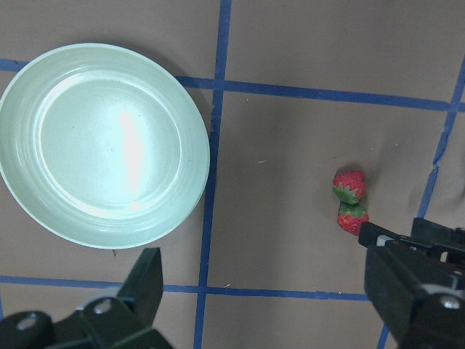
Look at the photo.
Input: Does the end effector need a leftward or rightward shift to align with the strawberry at (x=349, y=185)?
Output: right
Input: In the approach direction, what's the distance between the fingertips and the strawberry at (x=349, y=185)? (in mm) Leave out the unit.
Output: 183
